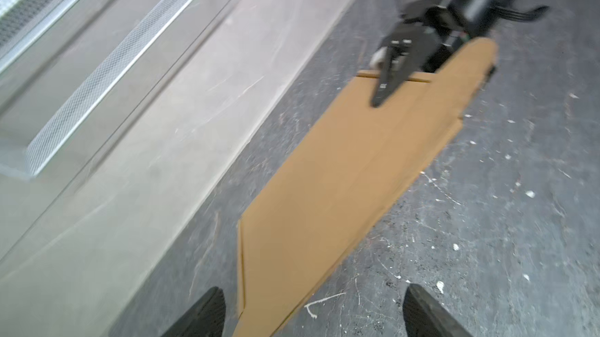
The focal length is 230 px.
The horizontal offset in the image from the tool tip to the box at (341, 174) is 1.2 inches right.
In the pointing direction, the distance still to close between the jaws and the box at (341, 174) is 5.5 inches.
